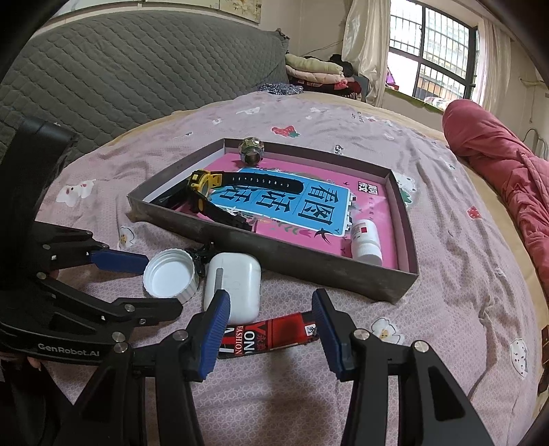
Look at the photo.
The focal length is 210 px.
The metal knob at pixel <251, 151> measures 1.6 inches across.
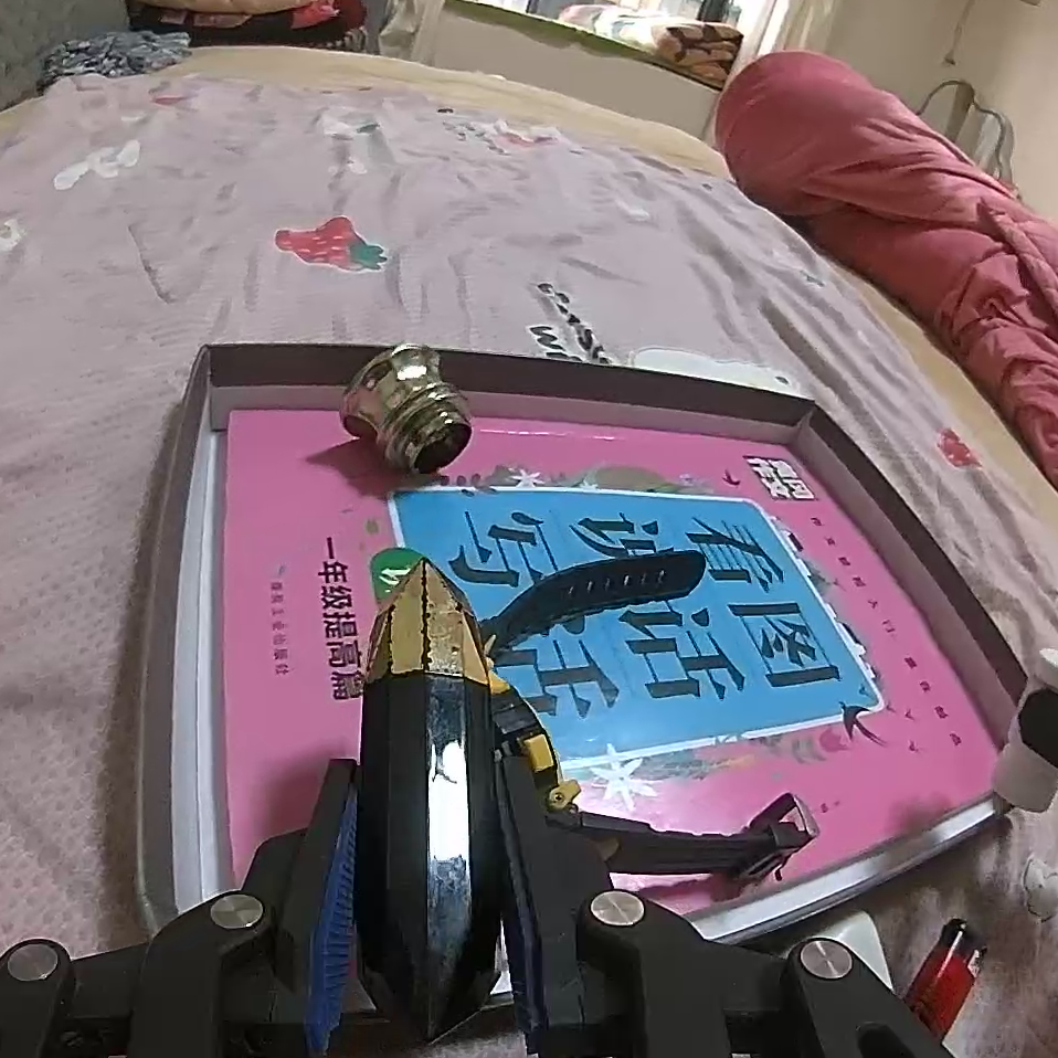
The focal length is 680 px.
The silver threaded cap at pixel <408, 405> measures 1.8 inches across.
